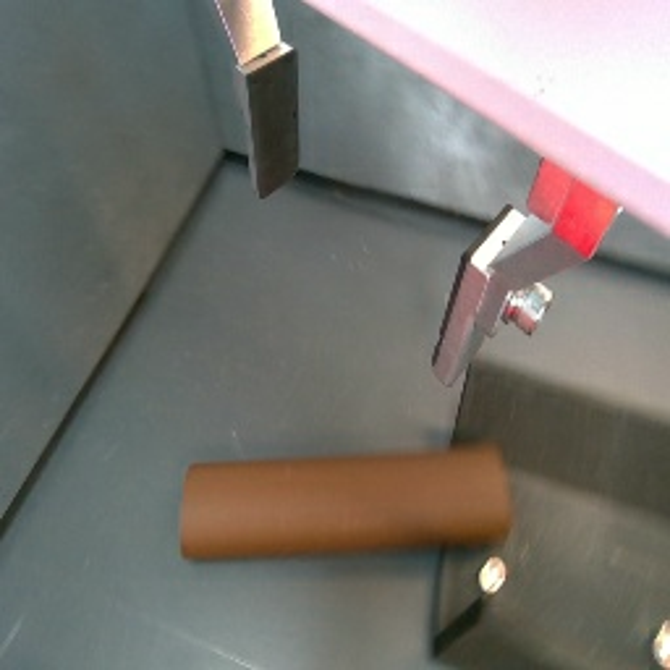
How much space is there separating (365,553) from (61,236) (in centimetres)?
21.6

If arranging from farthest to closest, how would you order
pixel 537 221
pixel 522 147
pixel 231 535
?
pixel 522 147, pixel 231 535, pixel 537 221

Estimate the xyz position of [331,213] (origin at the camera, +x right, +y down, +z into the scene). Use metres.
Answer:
(0.003, -0.073, 0.318)

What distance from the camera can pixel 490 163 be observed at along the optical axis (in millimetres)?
302

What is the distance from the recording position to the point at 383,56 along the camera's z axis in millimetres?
310

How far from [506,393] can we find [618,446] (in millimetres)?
58

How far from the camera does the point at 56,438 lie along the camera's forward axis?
225mm

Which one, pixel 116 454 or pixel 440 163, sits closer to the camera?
pixel 116 454

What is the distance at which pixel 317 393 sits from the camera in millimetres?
244

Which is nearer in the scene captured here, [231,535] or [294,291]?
[231,535]

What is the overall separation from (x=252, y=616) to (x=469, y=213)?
24.9cm

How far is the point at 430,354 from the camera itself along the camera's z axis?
10.18 inches

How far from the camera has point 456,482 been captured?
0.617 ft

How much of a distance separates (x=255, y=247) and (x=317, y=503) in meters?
0.163

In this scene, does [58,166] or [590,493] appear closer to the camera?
[590,493]

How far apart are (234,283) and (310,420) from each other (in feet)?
0.312

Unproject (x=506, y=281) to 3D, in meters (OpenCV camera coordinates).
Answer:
(0.047, -0.011, 0.107)

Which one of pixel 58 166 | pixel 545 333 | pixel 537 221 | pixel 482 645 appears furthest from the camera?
pixel 545 333

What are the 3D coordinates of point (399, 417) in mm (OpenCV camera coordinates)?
(42, 34, 237)

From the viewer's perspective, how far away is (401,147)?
1.025 ft

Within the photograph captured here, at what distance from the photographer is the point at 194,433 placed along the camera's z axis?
22.9cm

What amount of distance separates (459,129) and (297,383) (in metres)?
0.189

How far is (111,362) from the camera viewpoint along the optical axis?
25.0 centimetres
